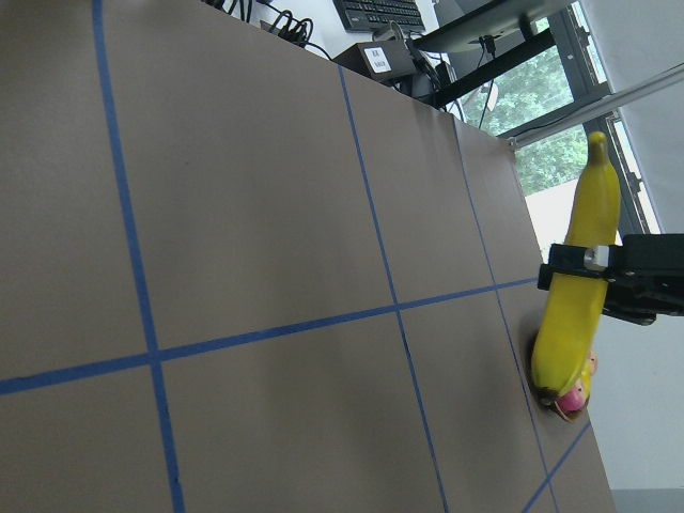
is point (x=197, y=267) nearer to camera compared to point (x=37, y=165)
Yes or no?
no
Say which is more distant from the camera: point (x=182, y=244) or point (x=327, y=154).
point (x=327, y=154)
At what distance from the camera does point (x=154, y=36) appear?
20.2 inches
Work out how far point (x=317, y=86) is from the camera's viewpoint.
28.6 inches
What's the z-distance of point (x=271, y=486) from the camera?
18.7 inches
